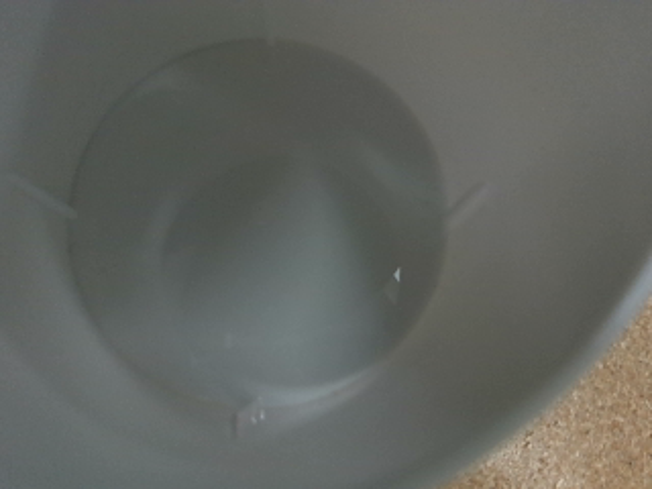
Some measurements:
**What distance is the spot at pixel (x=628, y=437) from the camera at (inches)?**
approx. 6.7 in

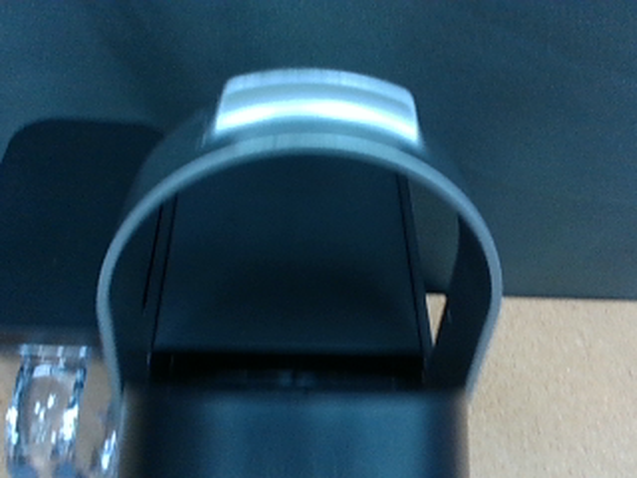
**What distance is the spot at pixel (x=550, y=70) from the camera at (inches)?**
approx. 15.5 in

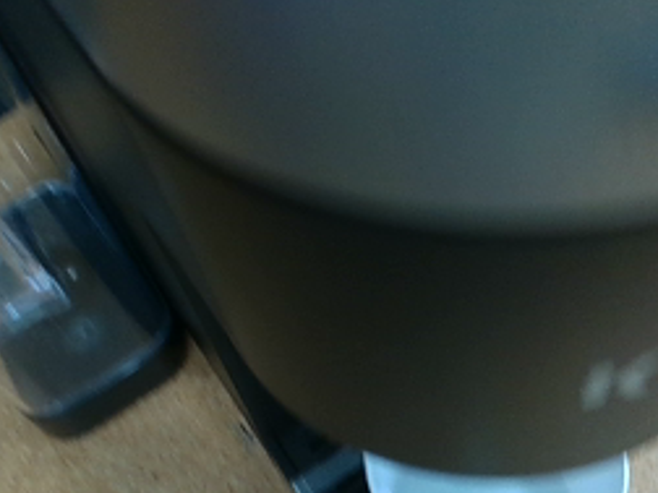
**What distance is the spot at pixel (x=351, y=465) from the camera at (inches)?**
approx. 12.5 in

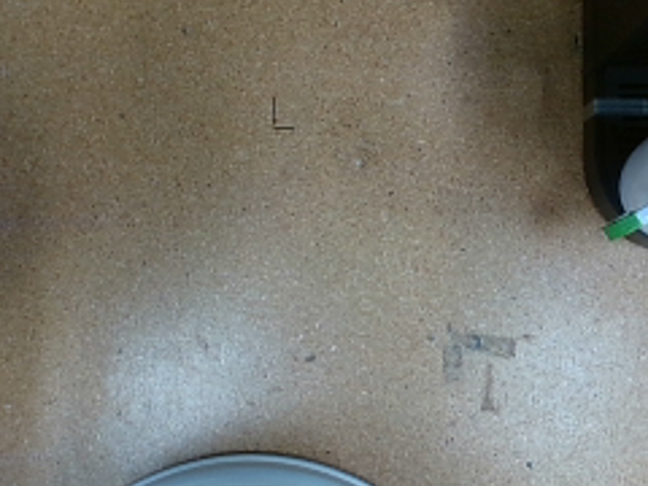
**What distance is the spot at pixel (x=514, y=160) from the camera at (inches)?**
approx. 20.3 in

